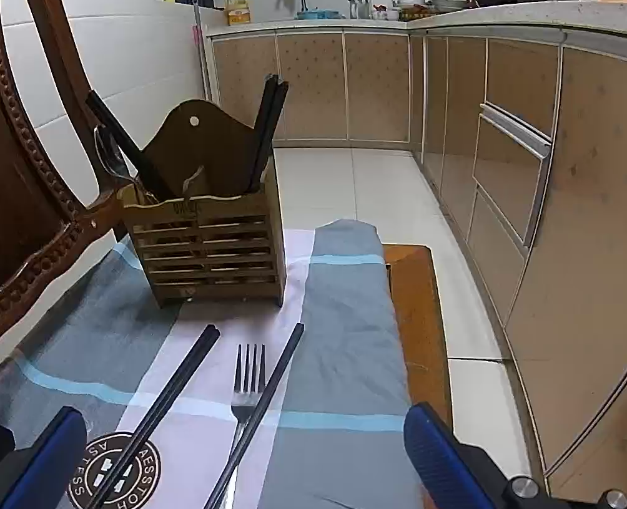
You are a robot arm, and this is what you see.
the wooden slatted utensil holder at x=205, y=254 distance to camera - 14 inches.
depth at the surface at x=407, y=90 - 82 inches.
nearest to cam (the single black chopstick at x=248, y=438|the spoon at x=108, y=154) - The single black chopstick.
